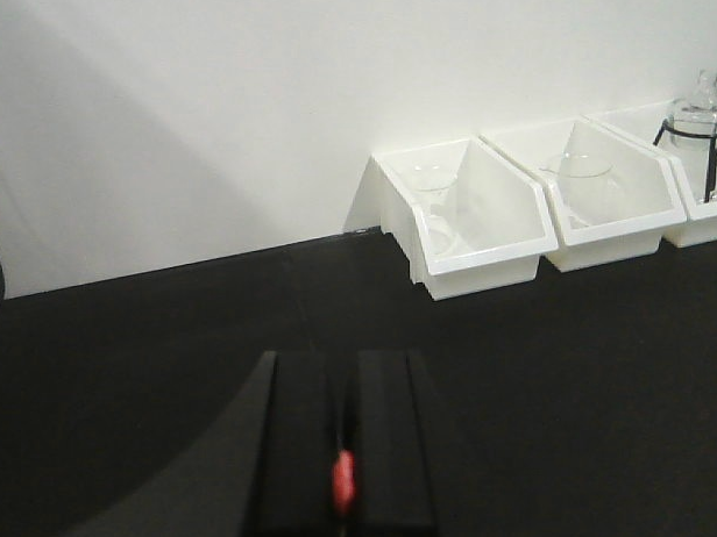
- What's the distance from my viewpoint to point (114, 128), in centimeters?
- Approximately 69.0 cm.
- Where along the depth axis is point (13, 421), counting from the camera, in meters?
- Close to 0.570 m.
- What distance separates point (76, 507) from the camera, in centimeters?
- 48.2 cm.
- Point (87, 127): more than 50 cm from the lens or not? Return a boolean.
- true
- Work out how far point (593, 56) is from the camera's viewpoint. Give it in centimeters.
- Somewhere near 80.1 cm.
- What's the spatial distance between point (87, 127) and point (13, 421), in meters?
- It's about 0.340 m.
